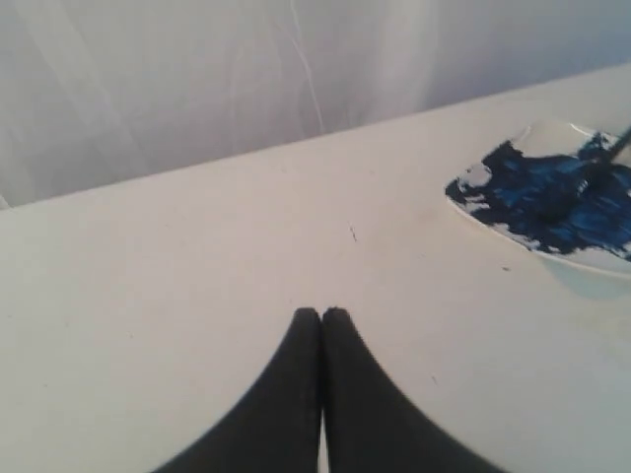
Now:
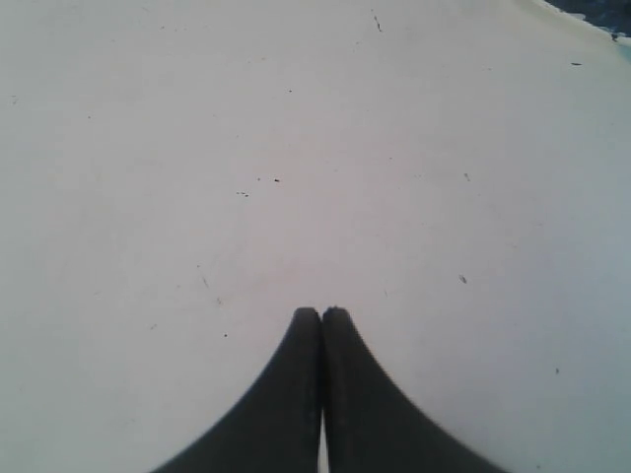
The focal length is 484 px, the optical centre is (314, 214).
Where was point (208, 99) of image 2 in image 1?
[225, 311]
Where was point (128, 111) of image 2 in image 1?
[162, 327]
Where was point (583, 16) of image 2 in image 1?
[504, 226]
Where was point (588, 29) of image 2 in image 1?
[511, 238]
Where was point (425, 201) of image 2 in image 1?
hidden
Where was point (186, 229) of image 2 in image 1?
hidden
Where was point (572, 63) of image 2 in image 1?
[502, 267]
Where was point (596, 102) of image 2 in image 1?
[523, 304]
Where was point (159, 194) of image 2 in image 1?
[193, 407]
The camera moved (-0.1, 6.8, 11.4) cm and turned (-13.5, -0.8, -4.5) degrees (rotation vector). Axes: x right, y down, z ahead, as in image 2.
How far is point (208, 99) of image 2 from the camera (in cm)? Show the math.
In image 1: (225, 311)
Lens distortion: small
Without the rotation = (225, 311) rotated by (13.5, 0.8, 4.5) degrees = (231, 189)
Parallax in y = 189 - 99 = 90 px
Pixels from centre = 189 - 214 = -25 px
Depth = (focal length * move down - pixels from centre * move ahead) / parallax = (484 * 6.8 - (-25) * 11.4) / 90 = (3291.2 - (-285)) / 90 = 3576.2 / 90 = 39.7 cm
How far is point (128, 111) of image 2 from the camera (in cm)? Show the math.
In image 1: (162, 327)
Lens distortion: small
Without the rotation = (162, 327) rotated by (13.5, 0.8, 4.5) degrees = (169, 199)
Parallax in y = 199 - 111 = 88 px
Pixels from centre = 199 - 214 = -15 px
Depth = (focal length * move down - pixels from centre * move ahead) / parallax = (484 * 6.8 - (-15) * 11.4) / 88 = (3291.2 - (-171)) / 88 = 3462.2 / 88 = 39.3 cm
